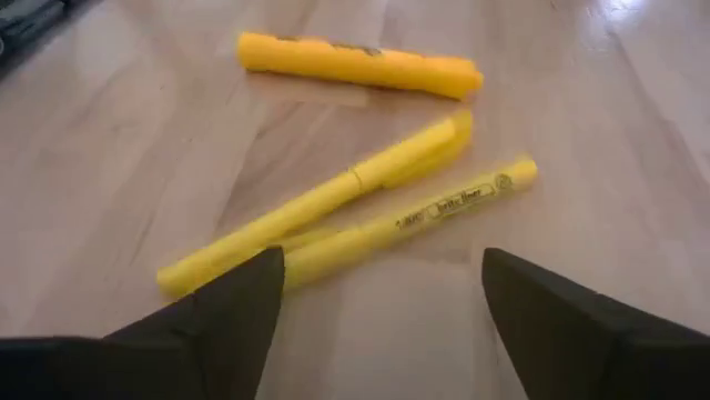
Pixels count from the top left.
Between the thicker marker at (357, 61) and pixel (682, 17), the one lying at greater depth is pixel (682, 17).
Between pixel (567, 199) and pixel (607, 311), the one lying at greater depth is pixel (567, 199).
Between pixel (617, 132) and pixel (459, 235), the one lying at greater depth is pixel (617, 132).
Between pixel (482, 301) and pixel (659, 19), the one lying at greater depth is pixel (659, 19).
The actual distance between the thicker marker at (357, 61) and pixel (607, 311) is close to 131mm.
